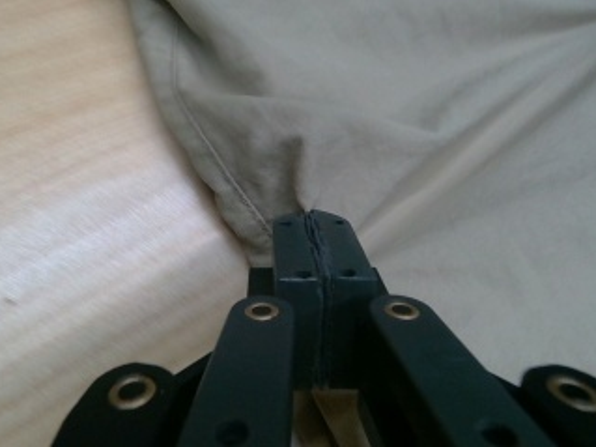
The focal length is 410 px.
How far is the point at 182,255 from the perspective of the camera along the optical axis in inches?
4.52

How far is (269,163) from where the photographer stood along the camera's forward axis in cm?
10.8

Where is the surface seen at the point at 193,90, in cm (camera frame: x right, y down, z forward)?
(-3.0, -3.8, 11.5)

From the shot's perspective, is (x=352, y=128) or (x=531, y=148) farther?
(x=531, y=148)

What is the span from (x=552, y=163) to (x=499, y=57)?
51 mm

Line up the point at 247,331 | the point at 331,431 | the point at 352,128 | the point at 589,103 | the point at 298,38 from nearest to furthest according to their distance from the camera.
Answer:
1. the point at 247,331
2. the point at 331,431
3. the point at 352,128
4. the point at 298,38
5. the point at 589,103

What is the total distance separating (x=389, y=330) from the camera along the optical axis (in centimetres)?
6.8

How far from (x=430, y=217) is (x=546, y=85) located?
0.10 m

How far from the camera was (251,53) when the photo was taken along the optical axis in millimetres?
121

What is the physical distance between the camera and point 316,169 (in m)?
0.11

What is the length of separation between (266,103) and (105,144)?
5.2cm

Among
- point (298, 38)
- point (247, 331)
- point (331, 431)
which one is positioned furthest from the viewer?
point (298, 38)

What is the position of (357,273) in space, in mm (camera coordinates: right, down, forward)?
(12, 10, 81)

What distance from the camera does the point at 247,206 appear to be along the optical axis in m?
0.10

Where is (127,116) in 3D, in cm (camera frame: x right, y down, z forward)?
(-5.4, -3.4, 12.6)

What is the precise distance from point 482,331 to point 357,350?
2.19 inches

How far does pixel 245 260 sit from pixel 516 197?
107 millimetres

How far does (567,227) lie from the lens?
0.517 ft

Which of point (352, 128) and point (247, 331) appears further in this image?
point (352, 128)

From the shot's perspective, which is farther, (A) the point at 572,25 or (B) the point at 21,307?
(A) the point at 572,25

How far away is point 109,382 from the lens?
5.8cm

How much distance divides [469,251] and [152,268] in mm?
97

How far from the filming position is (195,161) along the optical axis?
0.11 m
